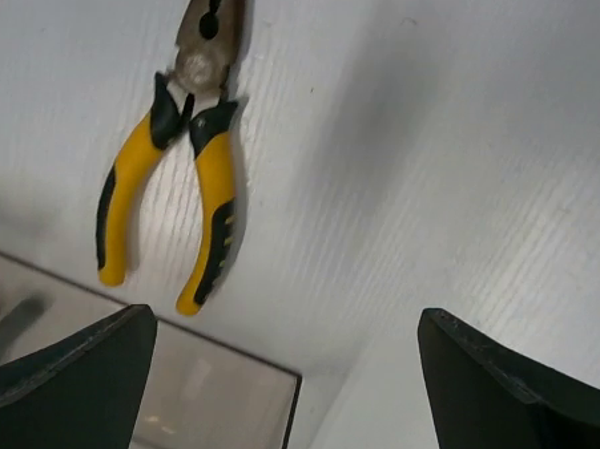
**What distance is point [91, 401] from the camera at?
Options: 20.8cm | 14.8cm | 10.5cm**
10.5cm

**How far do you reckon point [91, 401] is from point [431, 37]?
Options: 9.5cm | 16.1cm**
16.1cm

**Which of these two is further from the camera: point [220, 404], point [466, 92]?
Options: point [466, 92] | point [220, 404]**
point [220, 404]

